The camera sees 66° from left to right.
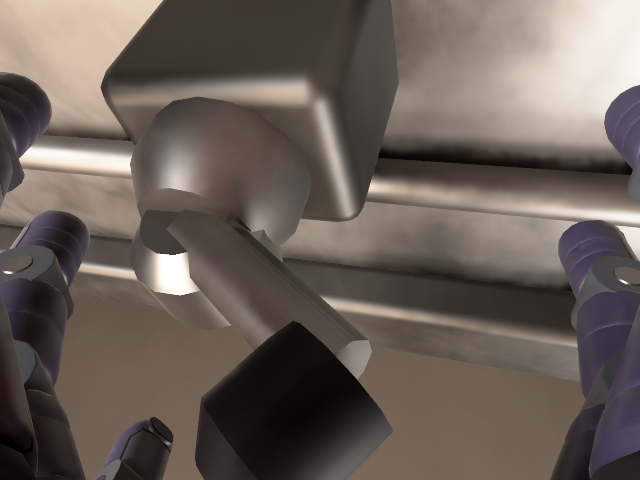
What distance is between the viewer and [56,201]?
0.376 meters

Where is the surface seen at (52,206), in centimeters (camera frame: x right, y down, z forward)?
(-20.8, -2.6, 38.5)

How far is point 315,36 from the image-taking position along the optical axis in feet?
0.434

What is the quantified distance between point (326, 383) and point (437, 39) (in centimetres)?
14.6

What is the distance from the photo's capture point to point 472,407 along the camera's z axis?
5.412ft

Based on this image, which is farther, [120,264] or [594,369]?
[120,264]

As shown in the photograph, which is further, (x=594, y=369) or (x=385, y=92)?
(x=385, y=92)

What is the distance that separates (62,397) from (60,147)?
2049 millimetres

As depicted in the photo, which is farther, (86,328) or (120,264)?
(86,328)

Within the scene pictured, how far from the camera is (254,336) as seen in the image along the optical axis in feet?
0.360

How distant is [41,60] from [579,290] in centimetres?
26.7

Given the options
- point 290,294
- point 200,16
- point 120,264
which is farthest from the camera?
point 120,264

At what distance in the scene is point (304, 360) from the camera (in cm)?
9.2

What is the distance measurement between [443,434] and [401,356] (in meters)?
0.302

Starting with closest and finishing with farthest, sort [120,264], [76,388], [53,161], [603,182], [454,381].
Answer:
[603,182], [53,161], [120,264], [454,381], [76,388]

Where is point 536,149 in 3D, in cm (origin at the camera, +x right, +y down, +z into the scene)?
(9.4, -3.9, 21.5)

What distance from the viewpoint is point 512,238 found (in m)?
0.268

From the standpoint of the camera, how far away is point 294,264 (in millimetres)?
339

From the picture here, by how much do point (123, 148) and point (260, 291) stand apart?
19.9cm

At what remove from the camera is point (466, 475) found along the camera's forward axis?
60.39 inches

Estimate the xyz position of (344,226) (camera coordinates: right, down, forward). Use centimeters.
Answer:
(1.5, -0.8, 30.1)

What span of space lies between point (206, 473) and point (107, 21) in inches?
8.12

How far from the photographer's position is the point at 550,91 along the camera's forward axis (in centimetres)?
19.1
